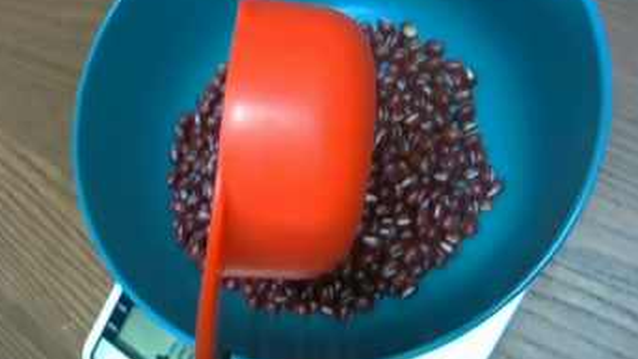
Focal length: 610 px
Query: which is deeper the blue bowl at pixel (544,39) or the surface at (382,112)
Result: the surface at (382,112)
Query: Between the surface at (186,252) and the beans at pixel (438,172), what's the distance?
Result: 9.7 centimetres
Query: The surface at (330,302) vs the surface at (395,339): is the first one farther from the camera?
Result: yes
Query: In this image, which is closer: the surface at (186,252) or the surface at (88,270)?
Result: the surface at (186,252)
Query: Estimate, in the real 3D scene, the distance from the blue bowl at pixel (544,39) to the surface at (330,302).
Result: 11.1 centimetres
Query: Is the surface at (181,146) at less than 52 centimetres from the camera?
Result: yes
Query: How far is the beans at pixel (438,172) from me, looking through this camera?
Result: 22.8 centimetres
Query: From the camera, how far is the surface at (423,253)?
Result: 22.4 centimetres
